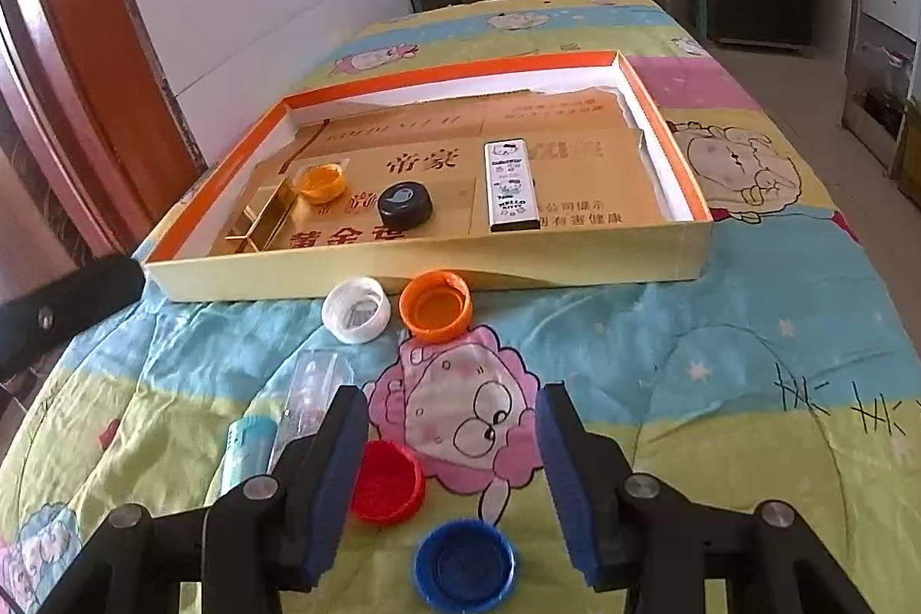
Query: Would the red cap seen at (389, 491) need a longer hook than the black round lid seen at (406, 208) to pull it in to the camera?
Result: no
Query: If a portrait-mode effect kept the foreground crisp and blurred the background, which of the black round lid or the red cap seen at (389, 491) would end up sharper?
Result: the red cap
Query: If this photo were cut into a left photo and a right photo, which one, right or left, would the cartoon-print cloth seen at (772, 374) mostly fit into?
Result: right
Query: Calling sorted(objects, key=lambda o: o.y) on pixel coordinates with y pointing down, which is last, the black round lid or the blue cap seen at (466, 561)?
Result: the blue cap
